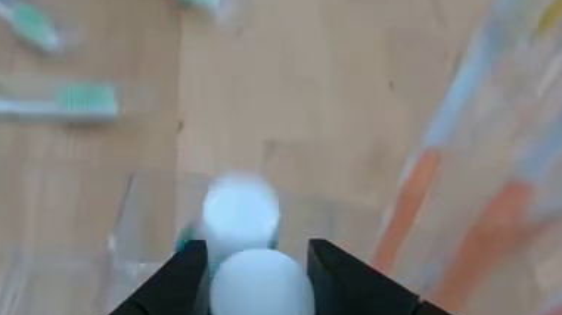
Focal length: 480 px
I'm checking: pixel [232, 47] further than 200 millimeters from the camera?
yes

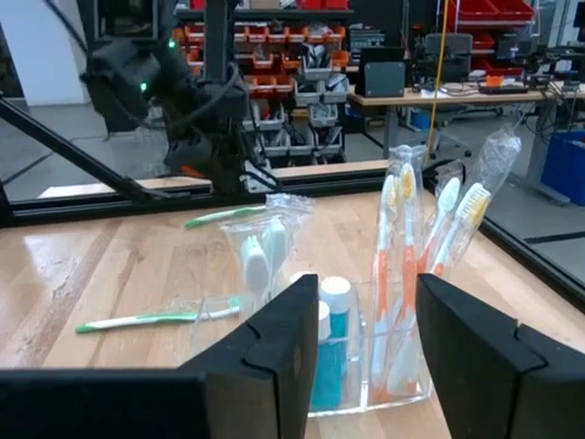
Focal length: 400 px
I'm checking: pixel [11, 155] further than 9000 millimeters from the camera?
no

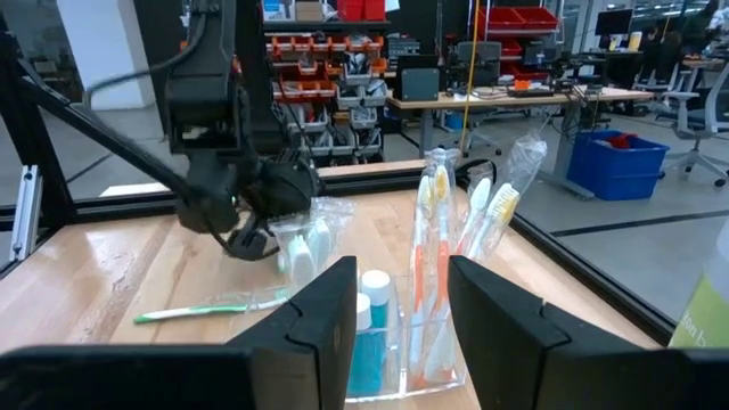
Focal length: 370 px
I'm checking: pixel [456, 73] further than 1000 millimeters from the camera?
yes

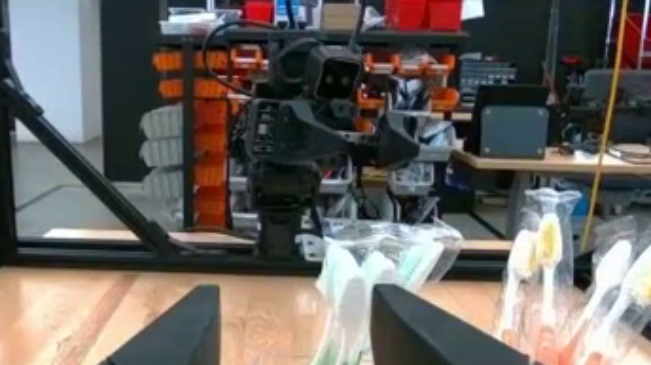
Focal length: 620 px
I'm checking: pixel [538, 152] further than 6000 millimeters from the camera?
no

